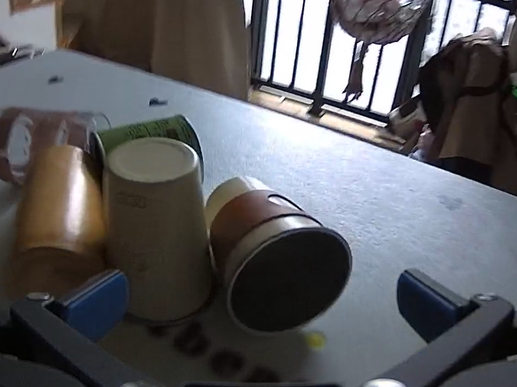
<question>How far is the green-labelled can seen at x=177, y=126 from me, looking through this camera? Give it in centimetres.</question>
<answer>33.3cm</answer>
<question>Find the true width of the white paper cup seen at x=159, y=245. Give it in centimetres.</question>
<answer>5.9cm</answer>
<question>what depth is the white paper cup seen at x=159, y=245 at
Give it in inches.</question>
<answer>8.9in</answer>
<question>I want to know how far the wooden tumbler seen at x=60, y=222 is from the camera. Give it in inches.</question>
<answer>9.0in</answer>
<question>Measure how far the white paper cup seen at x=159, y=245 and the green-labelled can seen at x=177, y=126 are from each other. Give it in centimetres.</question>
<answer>13.2cm</answer>
